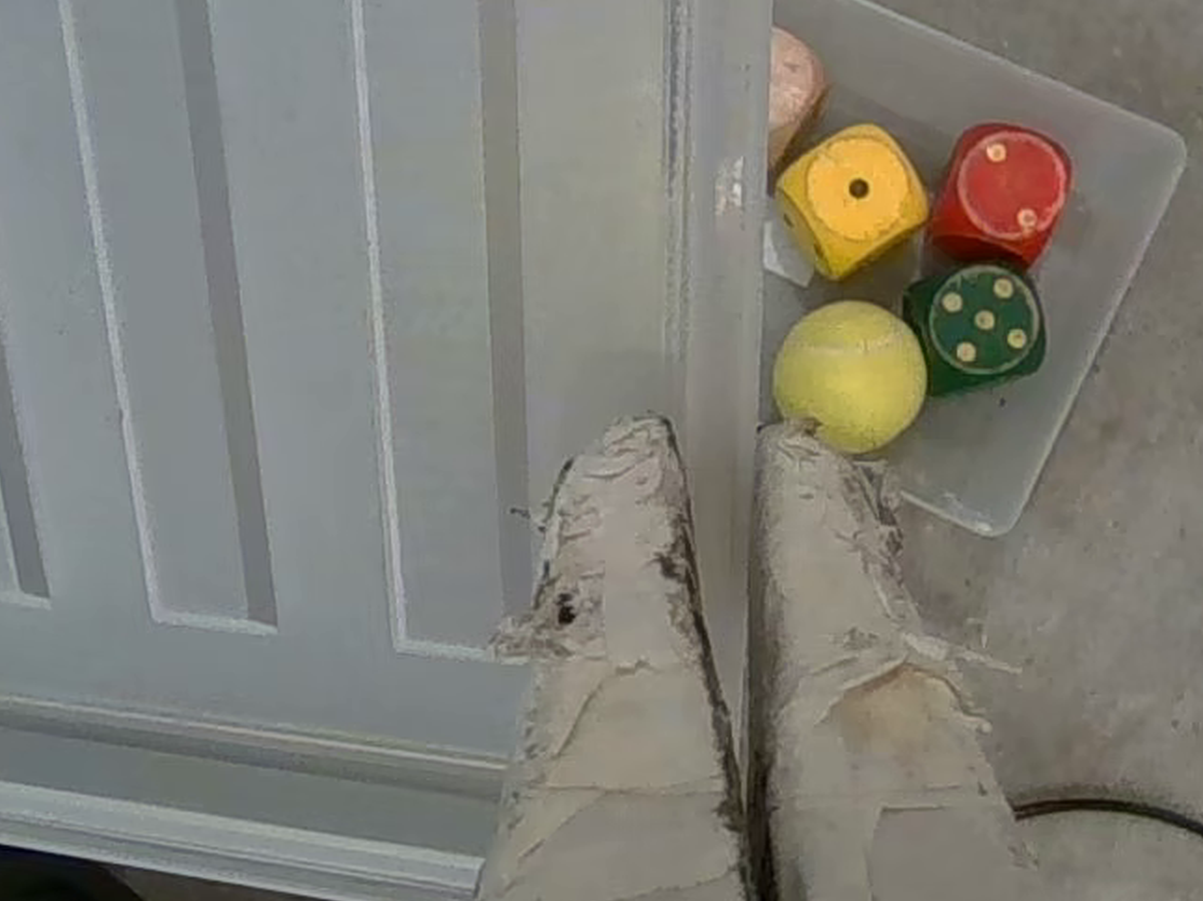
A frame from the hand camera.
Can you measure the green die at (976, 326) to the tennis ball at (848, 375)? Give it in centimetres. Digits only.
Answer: 5.8
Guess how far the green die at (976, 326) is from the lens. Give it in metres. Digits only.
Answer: 0.500
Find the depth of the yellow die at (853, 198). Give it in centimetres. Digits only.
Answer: 50.5
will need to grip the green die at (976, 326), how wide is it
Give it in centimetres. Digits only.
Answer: 5.2
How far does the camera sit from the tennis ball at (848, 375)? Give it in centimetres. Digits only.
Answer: 50.0
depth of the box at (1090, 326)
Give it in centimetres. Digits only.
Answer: 48.0
